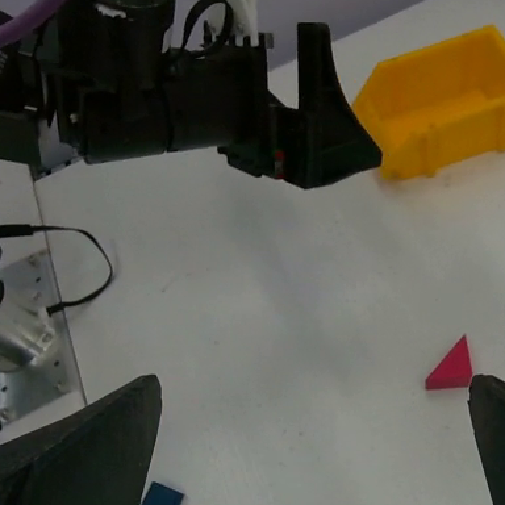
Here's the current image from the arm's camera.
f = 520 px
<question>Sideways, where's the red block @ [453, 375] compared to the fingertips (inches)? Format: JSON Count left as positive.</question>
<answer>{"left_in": -4.5}</answer>
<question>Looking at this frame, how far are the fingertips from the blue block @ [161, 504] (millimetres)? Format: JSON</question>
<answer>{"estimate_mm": 378}</answer>
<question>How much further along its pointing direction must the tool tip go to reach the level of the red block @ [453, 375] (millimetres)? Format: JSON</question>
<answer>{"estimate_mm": 166}</answer>
